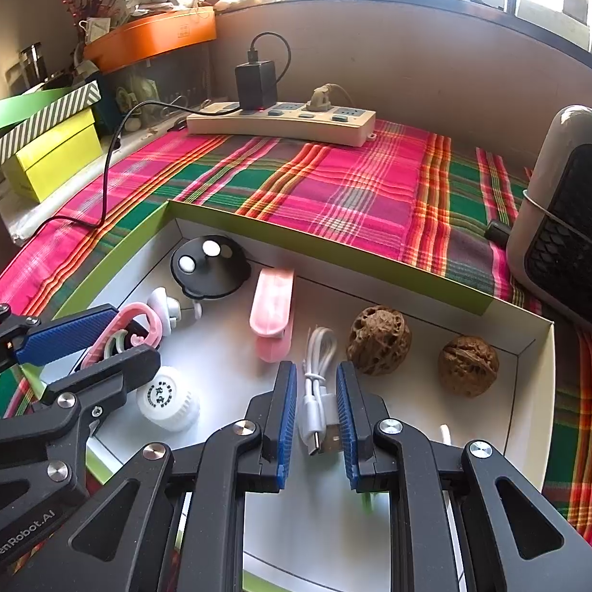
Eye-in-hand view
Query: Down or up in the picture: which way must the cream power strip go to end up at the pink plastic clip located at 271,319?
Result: down
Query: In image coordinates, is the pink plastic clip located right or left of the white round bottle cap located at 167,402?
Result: right
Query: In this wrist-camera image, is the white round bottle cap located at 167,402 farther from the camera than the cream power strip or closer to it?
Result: closer
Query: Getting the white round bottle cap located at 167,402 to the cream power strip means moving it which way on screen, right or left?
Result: right
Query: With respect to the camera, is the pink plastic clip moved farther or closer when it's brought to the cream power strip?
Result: farther
